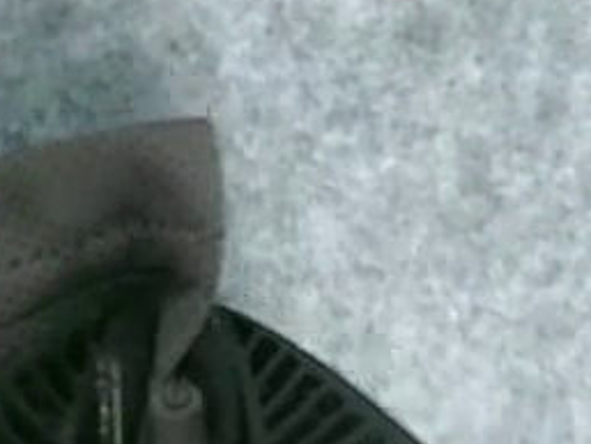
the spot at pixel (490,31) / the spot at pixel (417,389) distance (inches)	2
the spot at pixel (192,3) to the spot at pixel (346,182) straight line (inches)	1
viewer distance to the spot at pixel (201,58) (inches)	5
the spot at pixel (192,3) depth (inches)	5
